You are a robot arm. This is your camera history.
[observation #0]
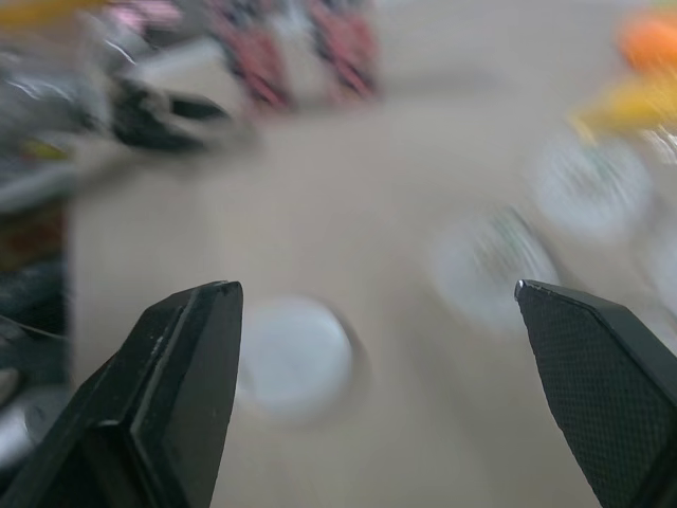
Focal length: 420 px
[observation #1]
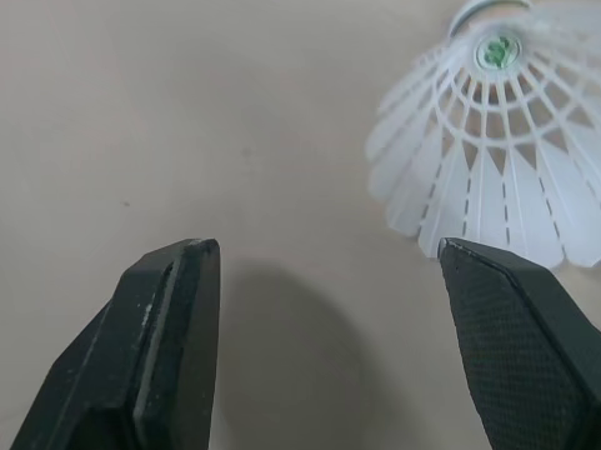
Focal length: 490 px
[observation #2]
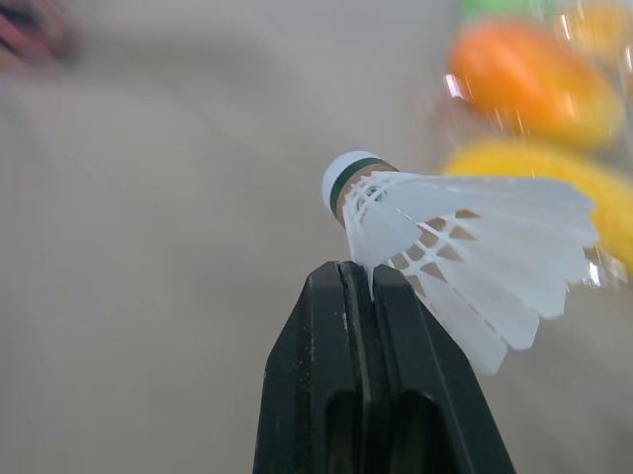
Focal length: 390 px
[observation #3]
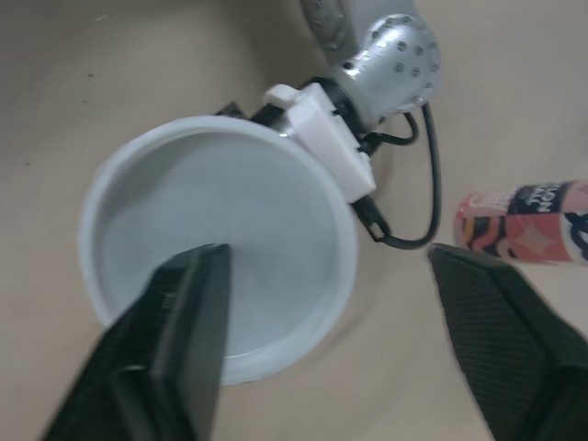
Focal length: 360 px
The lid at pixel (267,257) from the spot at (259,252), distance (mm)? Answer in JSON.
{"estimate_mm": 3}

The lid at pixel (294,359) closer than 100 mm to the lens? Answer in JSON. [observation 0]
{"estimate": false}

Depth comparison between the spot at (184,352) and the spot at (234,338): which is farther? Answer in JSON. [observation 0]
{"estimate": "spot at (234,338)"}

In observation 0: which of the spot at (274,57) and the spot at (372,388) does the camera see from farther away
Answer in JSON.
{"estimate": "spot at (274,57)"}

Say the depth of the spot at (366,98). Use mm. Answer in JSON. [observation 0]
{"estimate_mm": 506}

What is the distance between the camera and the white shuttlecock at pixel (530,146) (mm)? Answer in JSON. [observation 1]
{"estimate_mm": 131}

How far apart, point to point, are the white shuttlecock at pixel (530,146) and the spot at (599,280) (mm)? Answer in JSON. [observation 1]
{"estimate_mm": 37}

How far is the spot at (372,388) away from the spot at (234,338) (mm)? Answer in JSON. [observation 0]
{"estimate_mm": 142}

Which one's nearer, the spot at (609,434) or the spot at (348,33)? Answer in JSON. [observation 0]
{"estimate": "spot at (609,434)"}

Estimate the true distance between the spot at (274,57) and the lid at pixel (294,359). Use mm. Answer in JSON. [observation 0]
{"estimate_mm": 346}

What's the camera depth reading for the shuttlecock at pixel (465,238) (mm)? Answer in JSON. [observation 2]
{"estimate_mm": 116}

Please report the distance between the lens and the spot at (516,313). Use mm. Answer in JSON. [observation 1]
{"estimate_mm": 73}

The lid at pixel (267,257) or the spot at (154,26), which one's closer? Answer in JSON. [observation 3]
{"estimate": "lid at pixel (267,257)"}

